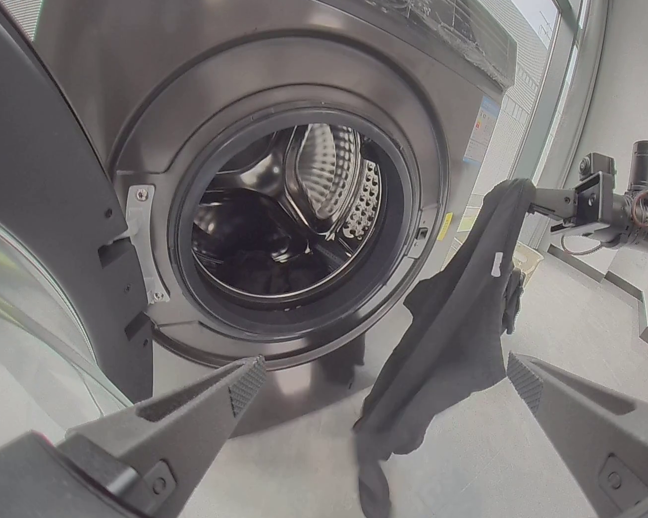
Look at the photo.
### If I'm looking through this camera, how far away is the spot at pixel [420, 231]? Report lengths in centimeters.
40.1 cm

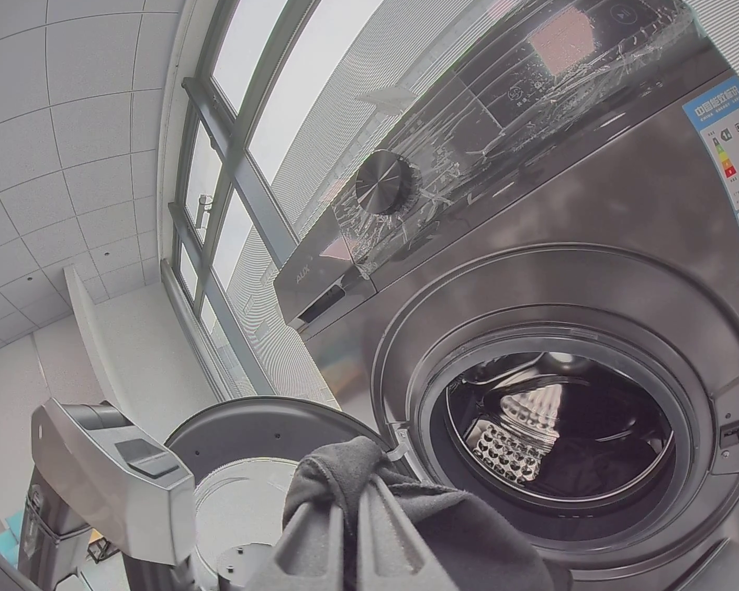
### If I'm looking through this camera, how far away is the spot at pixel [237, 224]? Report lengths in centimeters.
192.5 cm

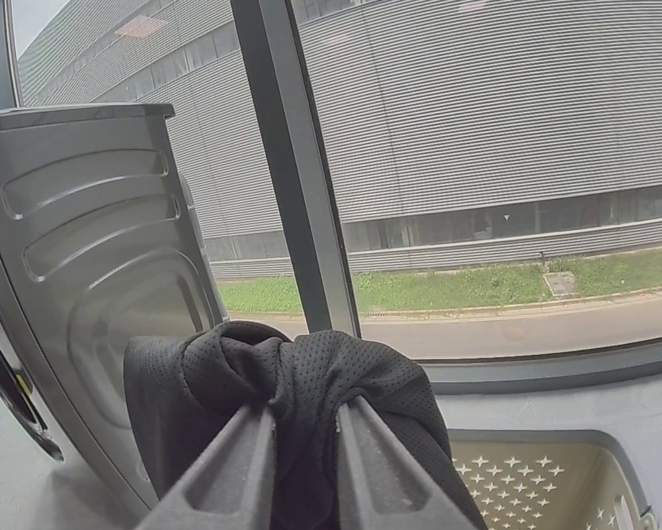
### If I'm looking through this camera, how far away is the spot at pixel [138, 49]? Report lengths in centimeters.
70.9 cm

